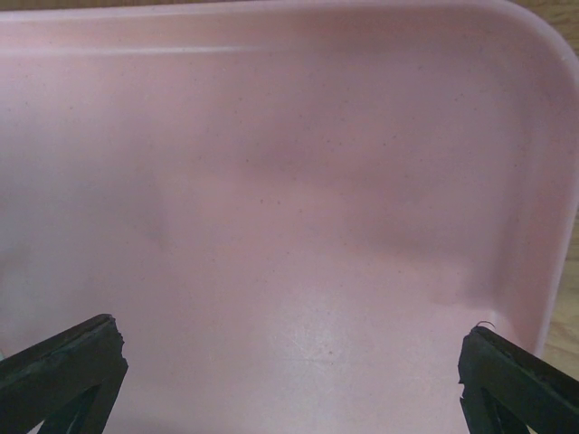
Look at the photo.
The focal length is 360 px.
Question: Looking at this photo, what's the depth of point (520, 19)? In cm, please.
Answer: Depth: 8.0cm.

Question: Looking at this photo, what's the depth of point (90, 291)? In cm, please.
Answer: Depth: 13.2cm.

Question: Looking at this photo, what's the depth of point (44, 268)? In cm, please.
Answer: Depth: 13.3cm.

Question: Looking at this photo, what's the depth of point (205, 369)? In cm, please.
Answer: Depth: 13.2cm.

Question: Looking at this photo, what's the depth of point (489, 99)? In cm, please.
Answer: Depth: 9.3cm.

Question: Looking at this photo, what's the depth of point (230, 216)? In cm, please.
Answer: Depth: 11.4cm.

